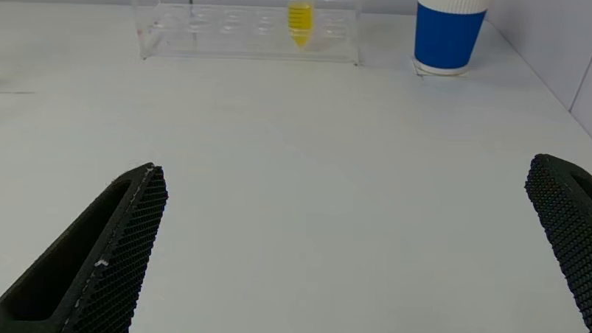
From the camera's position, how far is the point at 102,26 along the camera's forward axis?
603 mm

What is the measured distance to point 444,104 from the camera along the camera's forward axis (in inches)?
17.89

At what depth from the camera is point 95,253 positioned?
0.092m

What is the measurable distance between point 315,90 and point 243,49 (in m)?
0.104

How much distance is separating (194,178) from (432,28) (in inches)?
11.29

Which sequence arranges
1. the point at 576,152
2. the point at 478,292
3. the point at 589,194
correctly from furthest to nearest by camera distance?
the point at 576,152 → the point at 478,292 → the point at 589,194

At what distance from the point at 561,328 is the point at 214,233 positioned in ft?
0.681

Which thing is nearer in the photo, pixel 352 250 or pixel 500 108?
pixel 352 250

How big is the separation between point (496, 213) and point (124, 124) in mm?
305

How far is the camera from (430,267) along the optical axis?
28.3cm

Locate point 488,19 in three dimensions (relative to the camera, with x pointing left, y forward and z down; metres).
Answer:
(-0.265, 0.663, -0.202)

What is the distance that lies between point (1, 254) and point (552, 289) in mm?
326

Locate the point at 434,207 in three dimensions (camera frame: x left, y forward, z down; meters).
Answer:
(-0.097, 0.330, 0.029)

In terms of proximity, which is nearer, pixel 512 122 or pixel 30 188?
pixel 30 188

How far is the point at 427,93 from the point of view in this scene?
0.474 m

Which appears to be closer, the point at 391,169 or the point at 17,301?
the point at 17,301

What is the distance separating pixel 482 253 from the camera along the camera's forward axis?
11.57 inches

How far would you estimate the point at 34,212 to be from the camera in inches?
12.62

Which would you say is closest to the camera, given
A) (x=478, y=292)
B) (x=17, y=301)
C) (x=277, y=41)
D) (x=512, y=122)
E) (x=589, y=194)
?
(x=17, y=301)

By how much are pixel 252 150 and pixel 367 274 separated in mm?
151

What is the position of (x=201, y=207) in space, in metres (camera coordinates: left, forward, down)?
(0.064, 0.327, 0.028)

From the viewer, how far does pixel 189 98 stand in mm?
455

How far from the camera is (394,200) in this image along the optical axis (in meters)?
0.336
